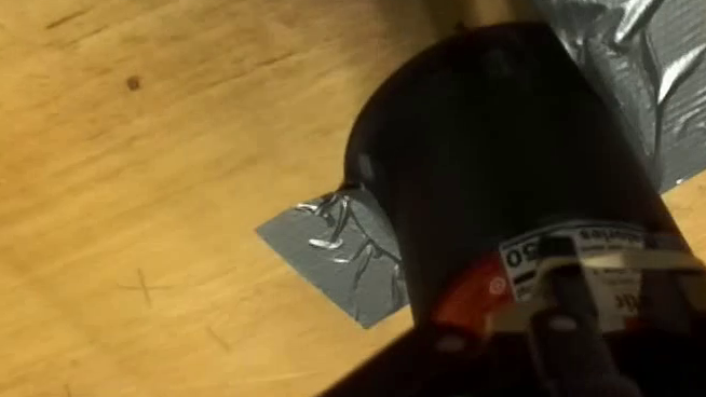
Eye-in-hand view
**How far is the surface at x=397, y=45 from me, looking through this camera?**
0.229 meters

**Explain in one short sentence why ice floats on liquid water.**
Ice floats because it is less dense than liquid water.

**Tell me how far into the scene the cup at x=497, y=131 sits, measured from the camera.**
0.207 meters

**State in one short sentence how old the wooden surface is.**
I can't tell the age of the wooden surface from the photo.

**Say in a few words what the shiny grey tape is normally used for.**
Sticking or holding things together

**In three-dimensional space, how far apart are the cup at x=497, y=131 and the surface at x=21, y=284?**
0.170 meters

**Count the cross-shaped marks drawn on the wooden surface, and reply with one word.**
One

